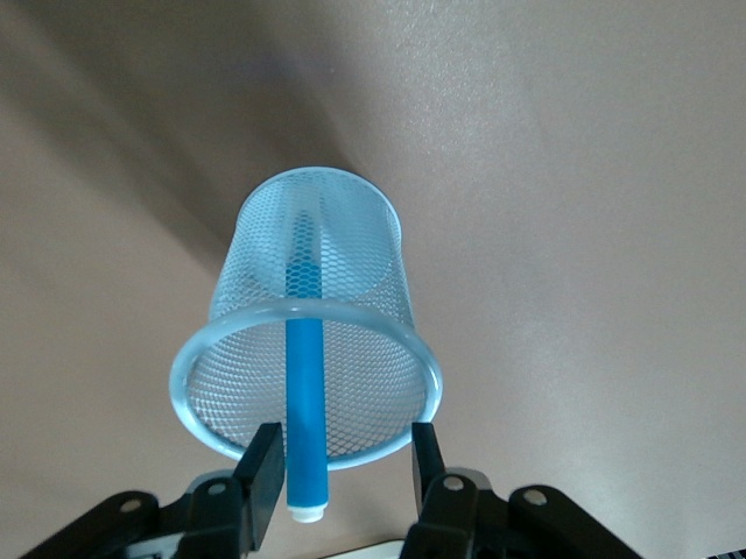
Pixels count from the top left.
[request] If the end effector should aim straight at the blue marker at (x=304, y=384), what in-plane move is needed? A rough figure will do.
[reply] 1cm to the left, 2cm up
